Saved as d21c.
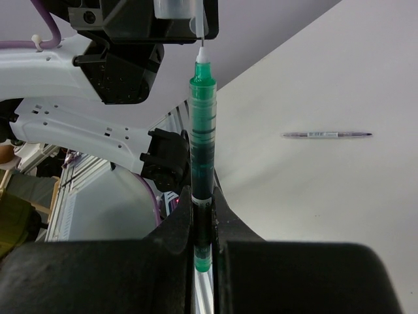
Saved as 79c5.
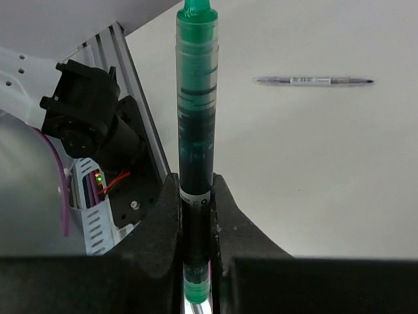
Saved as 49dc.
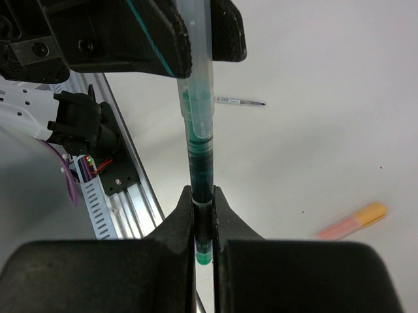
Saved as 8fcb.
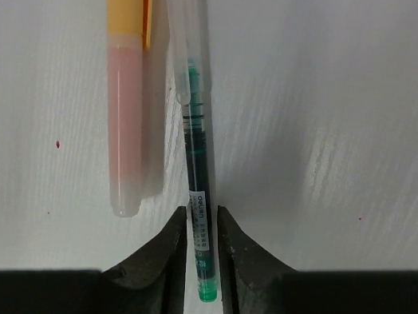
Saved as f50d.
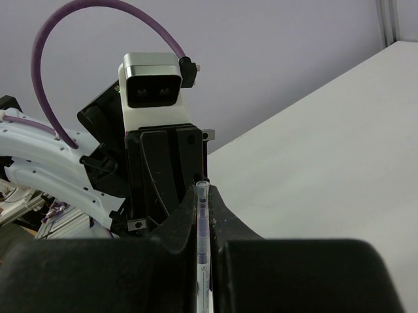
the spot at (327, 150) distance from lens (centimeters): 50.9
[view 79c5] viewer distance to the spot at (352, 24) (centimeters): 47.8
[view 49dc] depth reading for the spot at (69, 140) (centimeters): 38.4
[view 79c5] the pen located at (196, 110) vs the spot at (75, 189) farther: spot at (75, 189)
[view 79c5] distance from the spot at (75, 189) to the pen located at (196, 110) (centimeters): 48.8
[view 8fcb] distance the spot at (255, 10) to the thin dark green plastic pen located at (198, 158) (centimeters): 6.6
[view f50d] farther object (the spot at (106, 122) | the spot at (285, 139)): spot at (285, 139)
